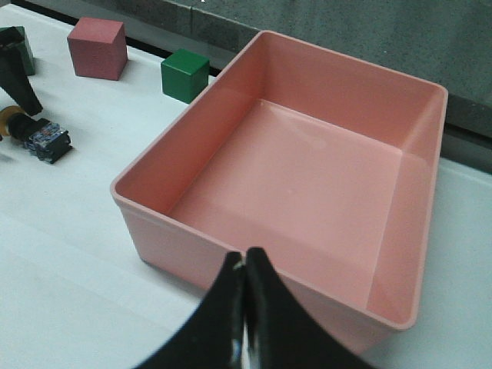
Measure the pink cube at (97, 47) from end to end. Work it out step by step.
Actual size ≈ 8.0 cm
Edge pixels: (93, 77), (101, 19)
Apparent size = √((101 - 93)² + (77 - 19)²) = 59 px
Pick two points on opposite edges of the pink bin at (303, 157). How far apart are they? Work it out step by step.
Actual size ≈ 23.8 cm
Edge pixels: (154, 141), (428, 228)
Apparent size = √((428 - 154)² + (228 - 141)²) = 287 px
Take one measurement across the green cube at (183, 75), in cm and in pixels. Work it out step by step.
Actual size ≈ 6.7 cm
Edge pixels: (175, 98), (192, 52)
Apparent size = √((192 - 175)² + (98 - 52)²) = 49 px
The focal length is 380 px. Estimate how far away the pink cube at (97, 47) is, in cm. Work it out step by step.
Distance from the camera = focal length × actual size / apparent size = 380 × 8.0 / 59 = 51.5 cm
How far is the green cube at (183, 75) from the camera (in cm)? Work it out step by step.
Distance from the camera = focal length × actual size / apparent size = 380 × 6.7 / 49 = 52.0 cm
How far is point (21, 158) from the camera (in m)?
0.434
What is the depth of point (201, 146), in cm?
42.0
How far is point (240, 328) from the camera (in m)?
0.077
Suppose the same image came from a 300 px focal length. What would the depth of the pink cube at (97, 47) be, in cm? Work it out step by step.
Distance from the camera = focal length × actual size / apparent size = 300 × 8.0 / 59 = 40.7 cm
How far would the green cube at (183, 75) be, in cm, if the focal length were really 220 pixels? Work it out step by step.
Distance from the camera = focal length × actual size / apparent size = 220 × 6.7 / 49 = 30.1 cm
